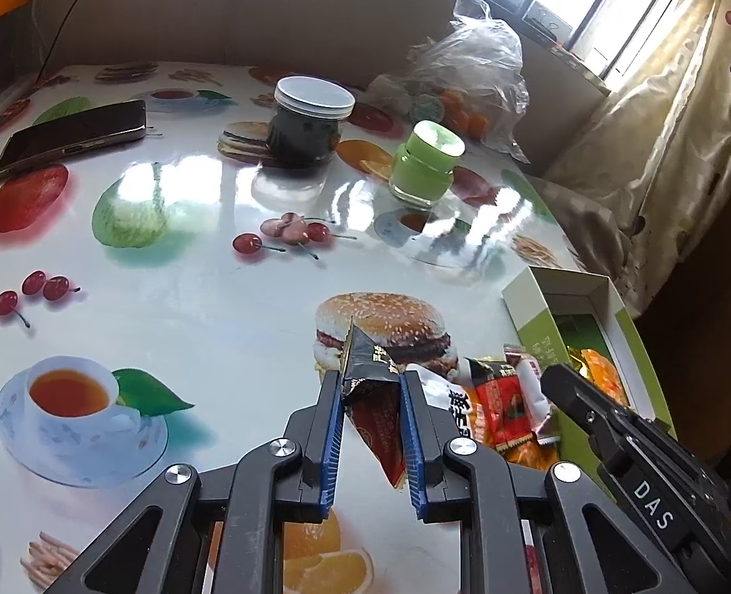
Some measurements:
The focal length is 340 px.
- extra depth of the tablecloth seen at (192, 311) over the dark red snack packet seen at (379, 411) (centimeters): 5.9
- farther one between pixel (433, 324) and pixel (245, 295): pixel (433, 324)
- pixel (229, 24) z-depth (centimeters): 34.5
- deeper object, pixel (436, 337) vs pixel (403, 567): pixel (436, 337)
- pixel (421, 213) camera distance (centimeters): 29.6
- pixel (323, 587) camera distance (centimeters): 11.5
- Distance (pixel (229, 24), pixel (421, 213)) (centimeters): 40.3
